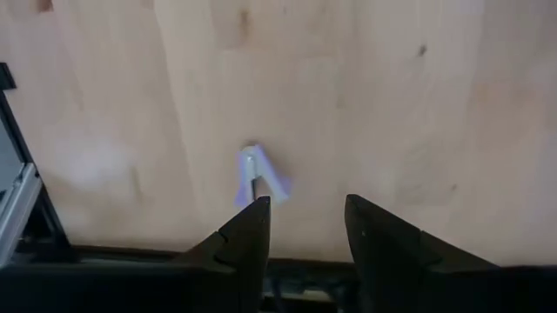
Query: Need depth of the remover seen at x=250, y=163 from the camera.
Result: 24.7 cm
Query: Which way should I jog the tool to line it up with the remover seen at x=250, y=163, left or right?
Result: left
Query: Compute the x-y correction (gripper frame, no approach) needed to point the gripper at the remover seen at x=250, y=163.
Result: left by 3.6 cm; down by 3.5 cm
